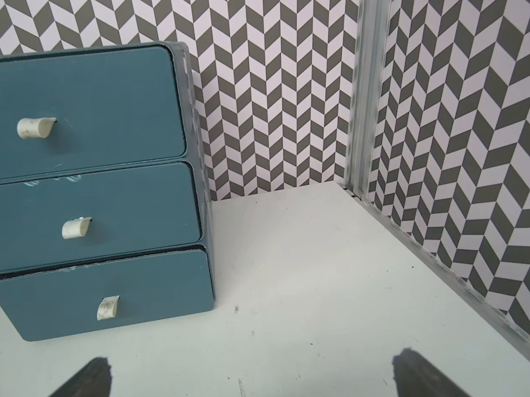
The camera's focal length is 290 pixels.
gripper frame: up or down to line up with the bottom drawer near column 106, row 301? down
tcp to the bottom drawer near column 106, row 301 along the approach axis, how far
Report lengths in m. 0.128 m
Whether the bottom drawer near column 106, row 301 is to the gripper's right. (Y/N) N
